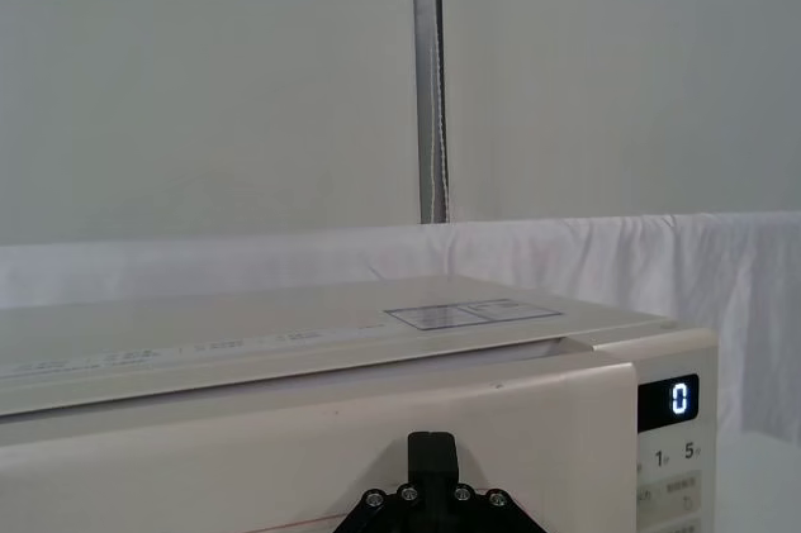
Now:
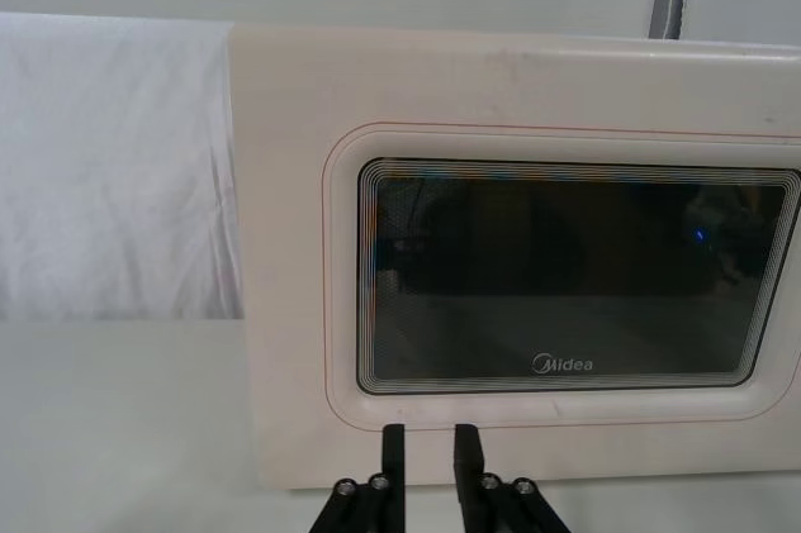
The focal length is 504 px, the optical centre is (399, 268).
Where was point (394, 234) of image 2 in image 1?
out of view
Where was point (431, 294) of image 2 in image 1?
out of view
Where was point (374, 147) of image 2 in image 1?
out of view
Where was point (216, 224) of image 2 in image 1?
out of view
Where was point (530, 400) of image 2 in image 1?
out of view
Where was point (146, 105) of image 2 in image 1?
out of view
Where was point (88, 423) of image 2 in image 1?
out of view
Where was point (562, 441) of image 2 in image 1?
out of view
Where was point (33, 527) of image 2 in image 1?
out of view
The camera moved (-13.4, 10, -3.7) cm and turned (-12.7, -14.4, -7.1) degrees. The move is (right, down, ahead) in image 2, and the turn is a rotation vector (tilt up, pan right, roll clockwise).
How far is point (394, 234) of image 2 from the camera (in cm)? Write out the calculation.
In image 1: out of view, so can't triangulate
Depth ≈ 24.0 cm
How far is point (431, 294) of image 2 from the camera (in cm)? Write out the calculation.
In image 1: out of view, so can't triangulate
Depth ≈ 25.4 cm
